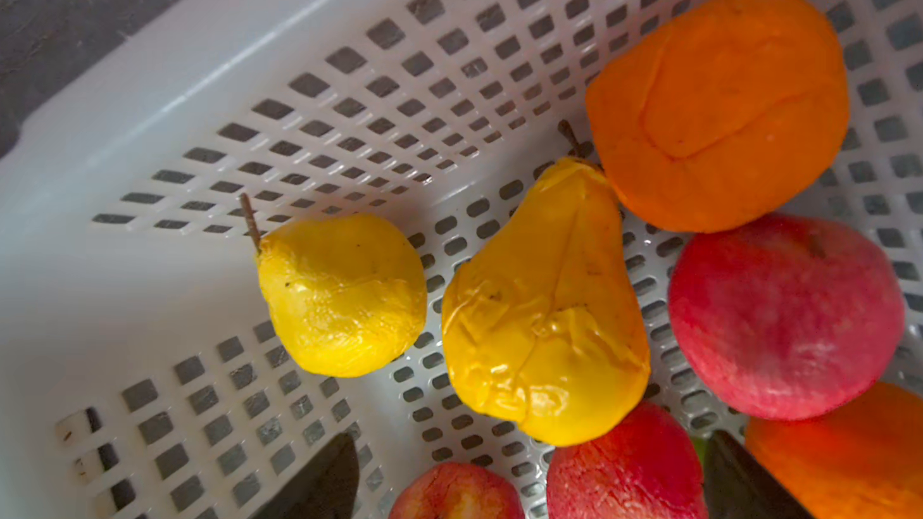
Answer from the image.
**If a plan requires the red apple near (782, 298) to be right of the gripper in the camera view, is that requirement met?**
Yes.

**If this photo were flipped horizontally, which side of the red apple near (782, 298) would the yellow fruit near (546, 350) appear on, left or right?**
Right.

